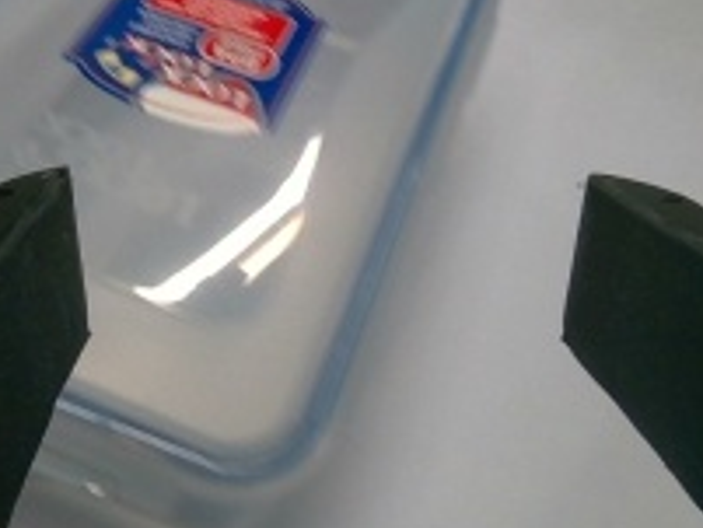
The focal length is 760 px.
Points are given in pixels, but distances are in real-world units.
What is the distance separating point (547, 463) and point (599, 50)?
0.597ft

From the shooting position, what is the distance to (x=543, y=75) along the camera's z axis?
0.30 metres

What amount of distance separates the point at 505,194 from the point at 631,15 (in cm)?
12.7

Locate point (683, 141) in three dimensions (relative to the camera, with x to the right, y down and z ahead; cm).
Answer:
(12.5, -4.7, 30.0)

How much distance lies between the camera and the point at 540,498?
0.21 m

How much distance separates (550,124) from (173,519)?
0.642ft

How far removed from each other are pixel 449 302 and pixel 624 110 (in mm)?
122

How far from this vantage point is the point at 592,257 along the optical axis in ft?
0.35

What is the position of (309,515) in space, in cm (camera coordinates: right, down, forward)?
(-1.1, 6.3, 19.2)

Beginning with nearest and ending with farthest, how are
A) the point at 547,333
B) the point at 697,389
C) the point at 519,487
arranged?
the point at 697,389 → the point at 519,487 → the point at 547,333

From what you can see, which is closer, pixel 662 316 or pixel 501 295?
pixel 662 316

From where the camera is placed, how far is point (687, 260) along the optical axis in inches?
3.54

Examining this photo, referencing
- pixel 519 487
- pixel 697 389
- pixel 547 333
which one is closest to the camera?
pixel 697 389

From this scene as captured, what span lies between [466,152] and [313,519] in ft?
0.46

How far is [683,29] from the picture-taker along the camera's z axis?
0.34 m

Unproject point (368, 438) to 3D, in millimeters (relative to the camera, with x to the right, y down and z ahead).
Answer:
(4, 47, 208)

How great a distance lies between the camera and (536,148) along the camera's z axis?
0.28 m

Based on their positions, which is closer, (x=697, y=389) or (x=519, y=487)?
(x=697, y=389)

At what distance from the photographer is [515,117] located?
28.8 cm

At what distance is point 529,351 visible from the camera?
0.23 m

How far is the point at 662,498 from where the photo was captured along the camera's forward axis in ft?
0.71

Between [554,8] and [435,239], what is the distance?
0.460ft

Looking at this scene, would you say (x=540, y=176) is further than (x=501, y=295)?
Yes
